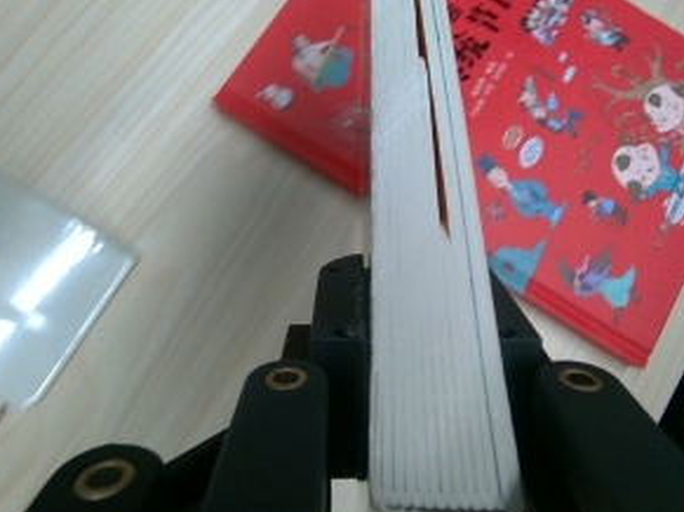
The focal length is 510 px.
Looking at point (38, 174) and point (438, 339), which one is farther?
point (38, 174)

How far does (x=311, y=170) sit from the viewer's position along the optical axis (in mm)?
257

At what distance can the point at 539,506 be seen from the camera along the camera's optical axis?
0.065 metres

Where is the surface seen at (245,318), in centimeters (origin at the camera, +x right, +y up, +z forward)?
(-4.5, -2.9, 24.2)

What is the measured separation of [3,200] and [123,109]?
0.229 feet

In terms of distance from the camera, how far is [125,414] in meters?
0.231

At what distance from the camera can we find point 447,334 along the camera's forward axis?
7.4 cm

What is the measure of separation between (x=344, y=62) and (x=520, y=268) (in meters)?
0.134

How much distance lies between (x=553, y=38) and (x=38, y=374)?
0.989ft

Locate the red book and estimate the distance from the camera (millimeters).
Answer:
(612, 132), 260 millimeters

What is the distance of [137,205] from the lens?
248 millimetres

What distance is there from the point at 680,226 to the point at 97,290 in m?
0.288

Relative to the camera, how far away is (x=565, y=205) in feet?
0.825

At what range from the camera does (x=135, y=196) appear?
0.249 m

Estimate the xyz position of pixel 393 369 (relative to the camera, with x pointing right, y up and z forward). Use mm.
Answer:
(7, -16, 71)

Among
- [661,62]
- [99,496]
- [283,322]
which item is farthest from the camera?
[661,62]

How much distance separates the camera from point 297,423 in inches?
2.49

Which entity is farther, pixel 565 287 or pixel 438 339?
pixel 565 287
